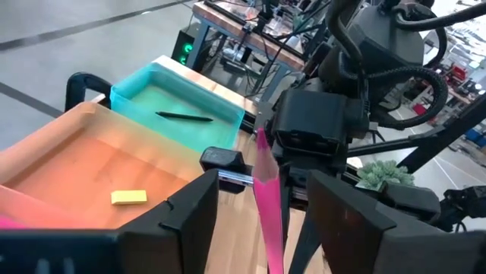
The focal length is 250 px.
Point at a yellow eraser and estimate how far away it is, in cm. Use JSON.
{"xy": [129, 197], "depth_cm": 37.4}
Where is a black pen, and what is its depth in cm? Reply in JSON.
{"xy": [182, 116], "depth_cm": 57.6}
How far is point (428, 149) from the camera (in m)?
0.623
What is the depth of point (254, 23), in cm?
157.3
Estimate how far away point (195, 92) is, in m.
0.625
